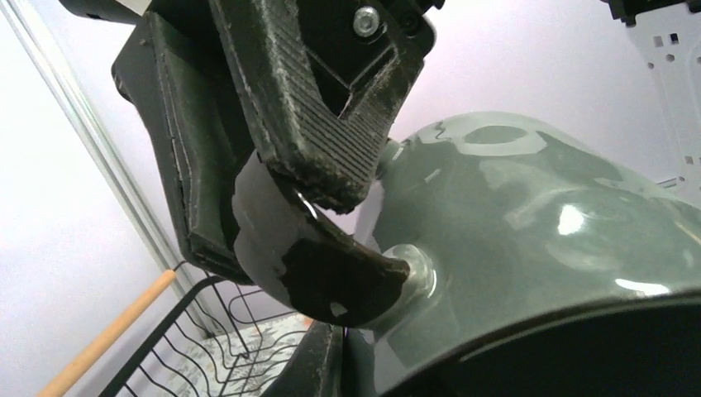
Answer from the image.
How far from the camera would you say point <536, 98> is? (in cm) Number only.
59.5
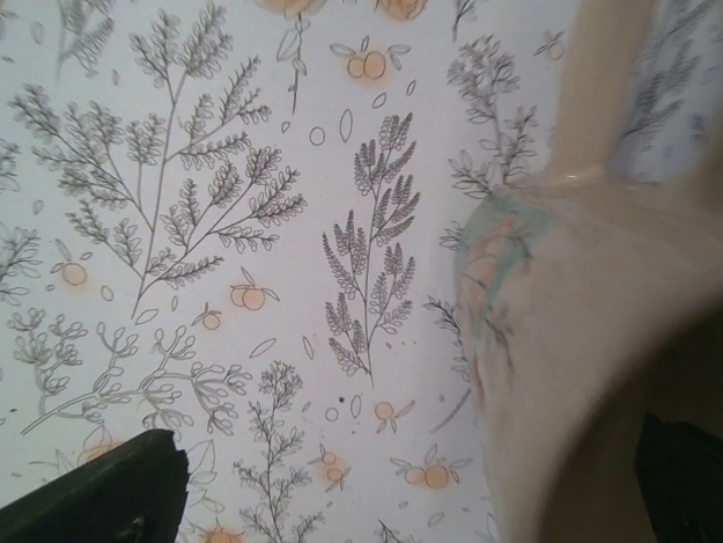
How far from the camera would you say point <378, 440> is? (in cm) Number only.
22.1
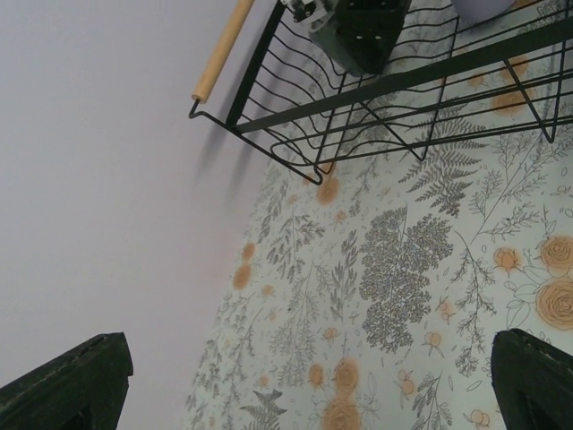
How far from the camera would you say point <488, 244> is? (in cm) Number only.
33.7
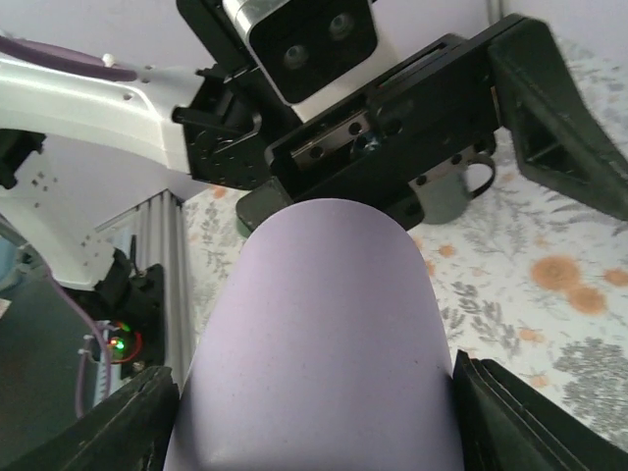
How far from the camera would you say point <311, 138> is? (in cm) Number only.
18.6
